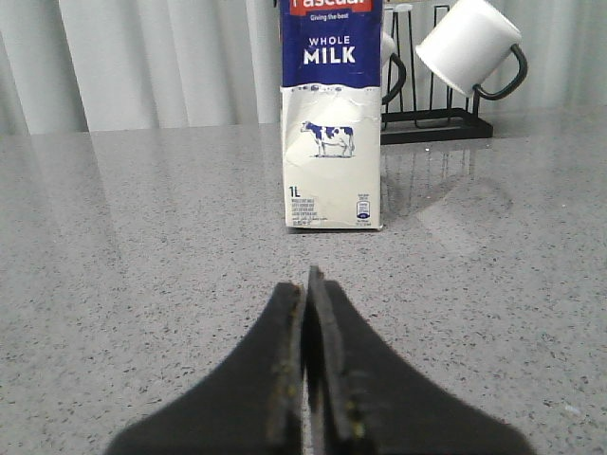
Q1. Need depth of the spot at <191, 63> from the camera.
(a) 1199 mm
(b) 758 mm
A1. (b)

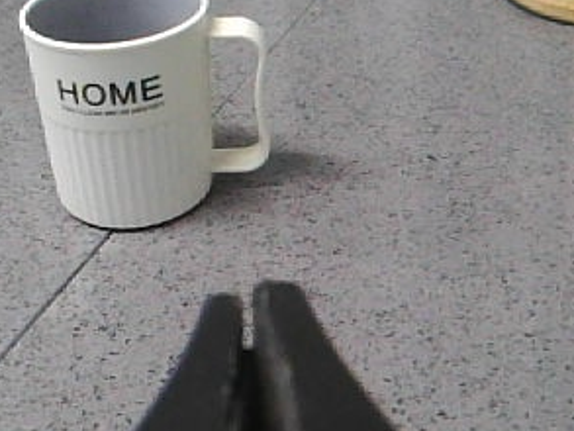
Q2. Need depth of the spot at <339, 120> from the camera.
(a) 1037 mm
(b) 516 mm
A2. (b)

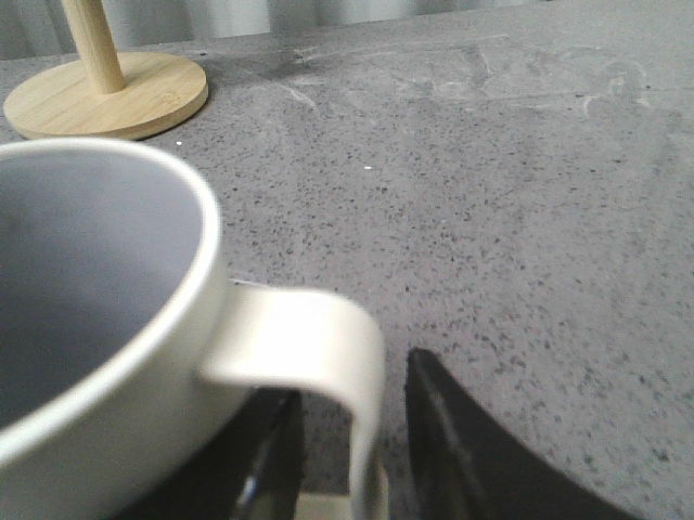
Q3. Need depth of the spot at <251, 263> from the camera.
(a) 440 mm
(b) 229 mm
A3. (b)

